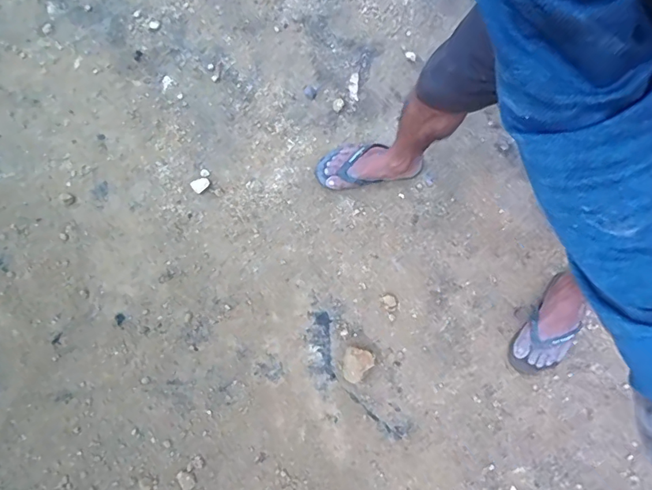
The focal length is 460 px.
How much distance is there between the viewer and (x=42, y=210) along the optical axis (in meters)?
1.142

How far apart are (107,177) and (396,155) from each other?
2.379 feet

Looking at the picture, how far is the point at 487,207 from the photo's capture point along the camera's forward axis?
113.3 centimetres

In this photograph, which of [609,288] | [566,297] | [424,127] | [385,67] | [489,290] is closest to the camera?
[609,288]

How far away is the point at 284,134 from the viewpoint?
1191mm

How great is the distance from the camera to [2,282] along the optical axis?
1.106 m

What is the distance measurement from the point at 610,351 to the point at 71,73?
151.0cm

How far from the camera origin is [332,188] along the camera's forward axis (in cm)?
115.0

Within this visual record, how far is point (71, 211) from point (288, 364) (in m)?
0.656

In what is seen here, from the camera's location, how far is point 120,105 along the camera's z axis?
120.8cm

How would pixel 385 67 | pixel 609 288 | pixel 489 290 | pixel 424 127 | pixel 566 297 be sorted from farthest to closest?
pixel 385 67, pixel 489 290, pixel 566 297, pixel 424 127, pixel 609 288

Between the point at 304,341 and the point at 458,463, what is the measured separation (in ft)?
1.438

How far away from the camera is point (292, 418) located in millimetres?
1058

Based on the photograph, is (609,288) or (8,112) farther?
(8,112)

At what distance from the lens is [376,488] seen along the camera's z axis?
1017mm

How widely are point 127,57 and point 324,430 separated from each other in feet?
3.543

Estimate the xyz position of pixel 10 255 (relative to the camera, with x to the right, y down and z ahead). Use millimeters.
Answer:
(-770, 26, 1121)

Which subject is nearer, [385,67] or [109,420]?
[109,420]

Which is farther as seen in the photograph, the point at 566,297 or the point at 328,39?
the point at 328,39

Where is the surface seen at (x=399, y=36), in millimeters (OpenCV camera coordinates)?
(198, -559, 1235)

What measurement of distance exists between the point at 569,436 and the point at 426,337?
1.231 ft

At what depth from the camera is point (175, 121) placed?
1202 millimetres

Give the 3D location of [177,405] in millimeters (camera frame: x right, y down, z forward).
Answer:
(-344, 372, 1066)
